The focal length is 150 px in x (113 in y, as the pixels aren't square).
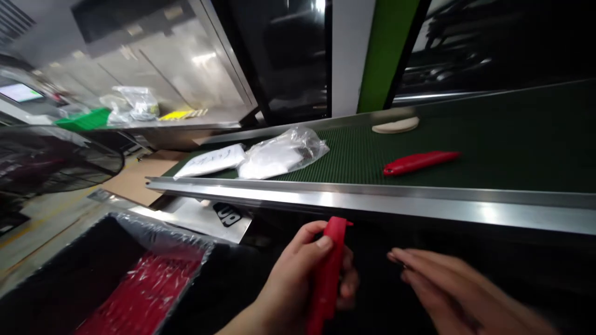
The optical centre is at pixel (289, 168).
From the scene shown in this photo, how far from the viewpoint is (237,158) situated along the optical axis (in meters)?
0.48

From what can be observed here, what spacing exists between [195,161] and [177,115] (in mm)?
307

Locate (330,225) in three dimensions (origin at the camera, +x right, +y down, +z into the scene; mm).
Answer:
(47, 87, 169)

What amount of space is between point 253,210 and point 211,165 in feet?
0.78

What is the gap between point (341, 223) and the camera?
164 mm

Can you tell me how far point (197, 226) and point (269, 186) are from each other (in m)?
0.53

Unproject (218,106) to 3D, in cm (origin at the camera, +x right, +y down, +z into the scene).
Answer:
(-28.5, -33.0, 59.5)

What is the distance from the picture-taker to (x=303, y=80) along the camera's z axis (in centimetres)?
104.1

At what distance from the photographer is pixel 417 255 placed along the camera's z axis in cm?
13.0

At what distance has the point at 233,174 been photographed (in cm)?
44.7

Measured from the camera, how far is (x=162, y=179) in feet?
1.91

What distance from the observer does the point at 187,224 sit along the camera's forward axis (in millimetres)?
644

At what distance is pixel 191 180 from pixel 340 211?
1.433 feet

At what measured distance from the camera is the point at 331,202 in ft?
0.89

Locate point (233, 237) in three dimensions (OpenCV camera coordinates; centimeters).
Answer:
(-20.7, 33.8, 54.7)

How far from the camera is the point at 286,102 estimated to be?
2.699 feet

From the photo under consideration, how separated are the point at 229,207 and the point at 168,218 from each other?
0.32m

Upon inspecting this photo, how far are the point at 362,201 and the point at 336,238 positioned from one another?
12.6 cm
